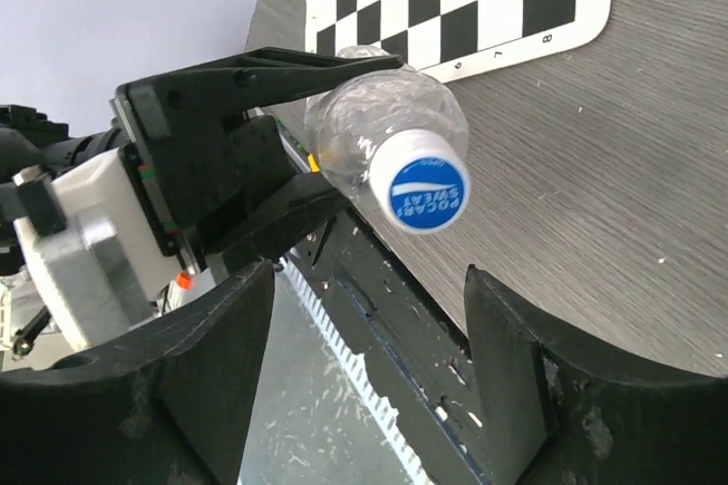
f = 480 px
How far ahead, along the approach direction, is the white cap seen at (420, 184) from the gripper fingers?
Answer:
~2.3cm.
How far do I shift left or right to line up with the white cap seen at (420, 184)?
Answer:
Right 1.7cm.
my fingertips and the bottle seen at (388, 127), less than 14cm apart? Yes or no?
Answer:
Yes.
